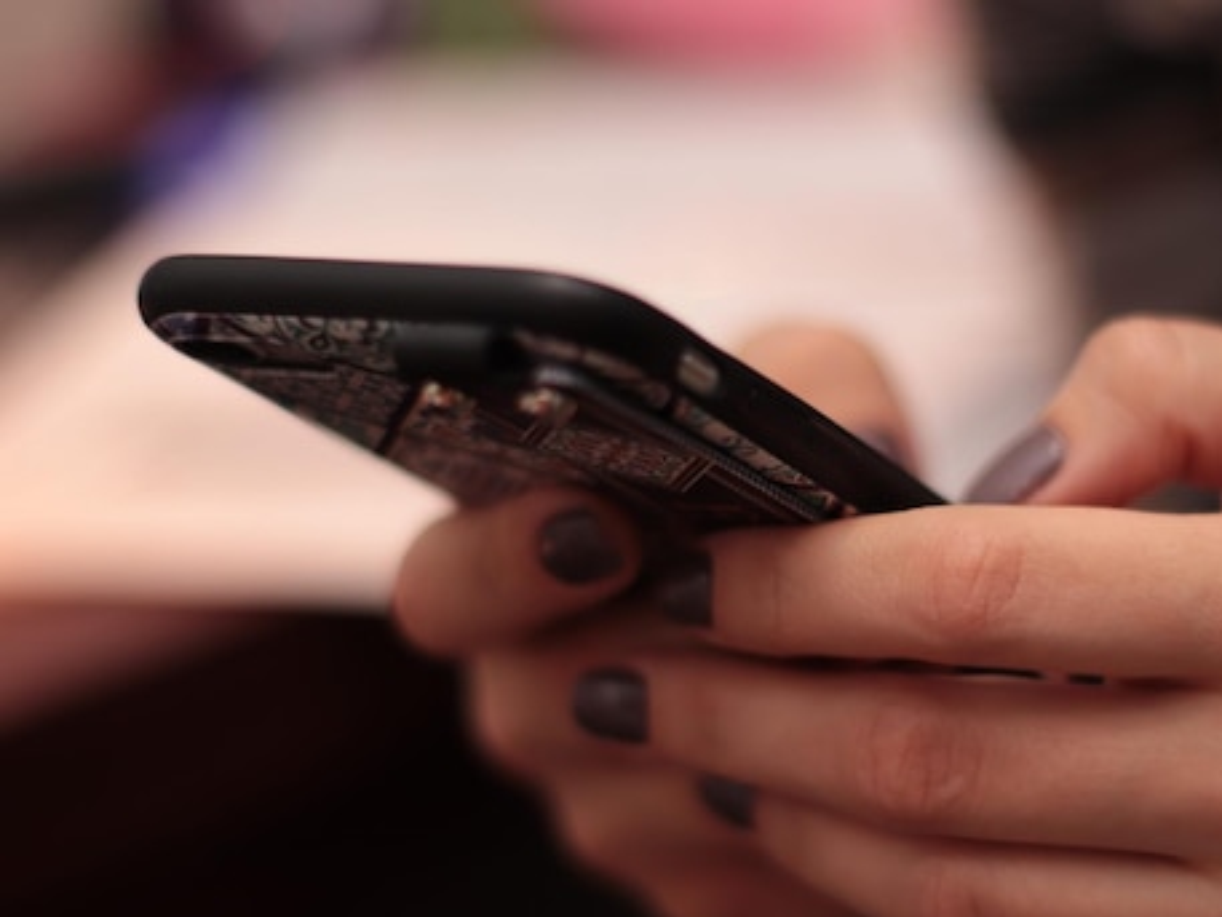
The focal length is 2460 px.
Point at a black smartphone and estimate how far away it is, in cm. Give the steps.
Location: (517, 386)
Opposite edges: (140, 290), (934, 498)
Size in the image = √((934 - 140)² + (498 - 290)²) = 821 px
Actual size ≈ 10.5 cm
Distance from the camera = focal length × actual size / size in the image = 2460 × 10.5 / 821 = 31.5 cm
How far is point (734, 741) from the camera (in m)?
0.36
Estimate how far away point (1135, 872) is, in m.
0.34
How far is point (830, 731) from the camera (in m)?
0.35
